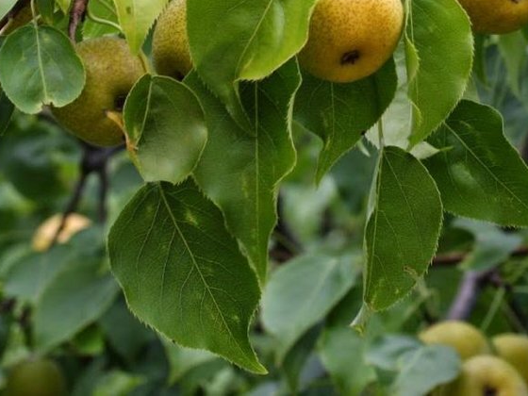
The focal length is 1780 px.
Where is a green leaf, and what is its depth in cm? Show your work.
Location: (249, 157)
Edges: (255, 82), (260, 278)
Size in the image = √((260 − 255)² + (278 − 82)²) = 196 px
Physical size ≈ 8.1 cm
Distance from the camera = focal length × physical size ÷ size in the image = 1780 × 8.1 ÷ 196 = 73.6 cm
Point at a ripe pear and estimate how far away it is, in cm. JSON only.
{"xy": [353, 25], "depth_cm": 72.4}
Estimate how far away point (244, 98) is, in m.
0.74
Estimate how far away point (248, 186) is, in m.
0.73
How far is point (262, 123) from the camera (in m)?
0.73
